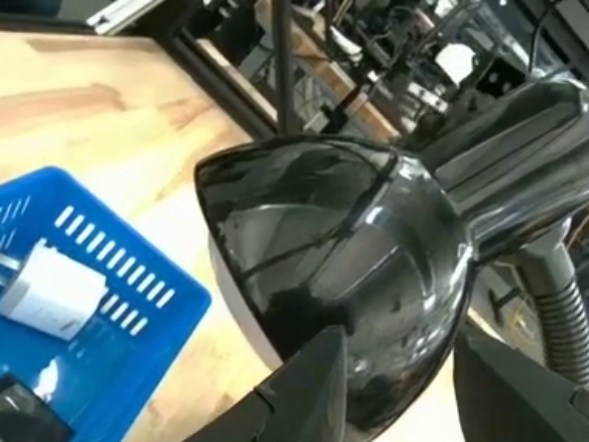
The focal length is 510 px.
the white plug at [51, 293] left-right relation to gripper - left
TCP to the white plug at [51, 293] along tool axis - 14 centimetres
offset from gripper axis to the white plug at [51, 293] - left 17 centimetres, down 5 centimetres
